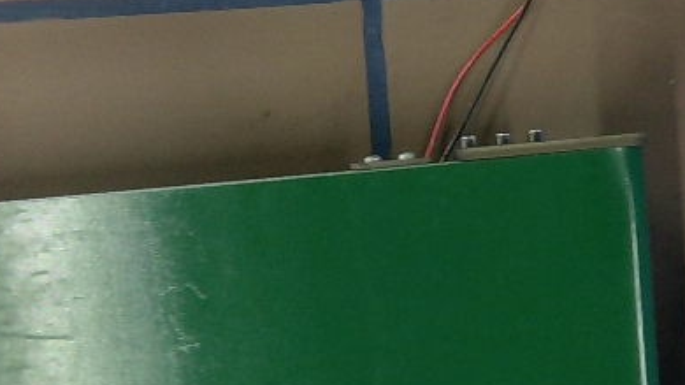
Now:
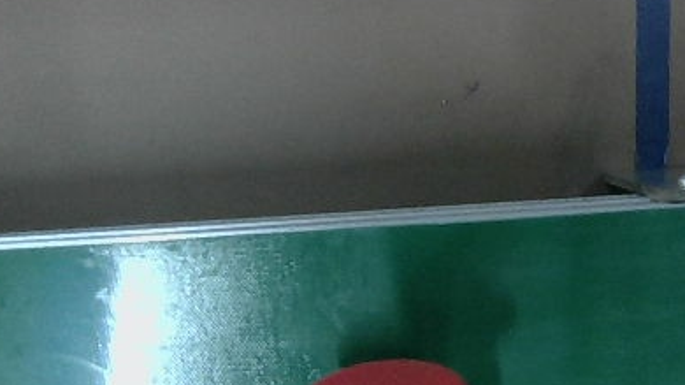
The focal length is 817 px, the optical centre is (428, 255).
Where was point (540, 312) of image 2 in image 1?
[286, 235]
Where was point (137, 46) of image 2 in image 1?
[48, 92]
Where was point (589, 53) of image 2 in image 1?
[338, 91]
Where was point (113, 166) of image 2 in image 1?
[33, 169]
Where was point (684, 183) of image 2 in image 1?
[365, 160]
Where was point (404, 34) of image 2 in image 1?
[222, 81]
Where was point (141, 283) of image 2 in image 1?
[52, 227]
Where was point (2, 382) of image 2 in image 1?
out of view
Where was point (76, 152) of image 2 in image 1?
[8, 161]
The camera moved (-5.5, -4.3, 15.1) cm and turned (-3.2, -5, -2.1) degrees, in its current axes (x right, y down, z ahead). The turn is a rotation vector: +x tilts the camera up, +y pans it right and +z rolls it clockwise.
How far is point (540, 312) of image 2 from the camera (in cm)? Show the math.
Same point in image 1: (286, 235)
Lens distortion: small
Without the rotation = (286, 235) rotated by (3.2, 5, 2.1) degrees = (360, 186)
Disparity in x = 360 - 540 = -180 px
Pixels from centre = 360 - 428 = -68 px
Depth = (focal length * move right - pixels from centre * move ahead) / disparity = (817 * (-5.5) - (-68) * 15.1) / (-180) = (-4493.5 - (-1026.8)) / (-180) = -3466.7 / (-180) = 19.3 cm
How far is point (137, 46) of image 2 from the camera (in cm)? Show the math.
Same point in image 1: (48, 92)
Lens distortion: small
Without the rotation = (48, 92) rotated by (3.2, 5, 2.1) degrees = (134, 38)
Disparity in y = 38 - 46 = -8 px, too small to triangulate
Estimated depth ~ 25.6 cm
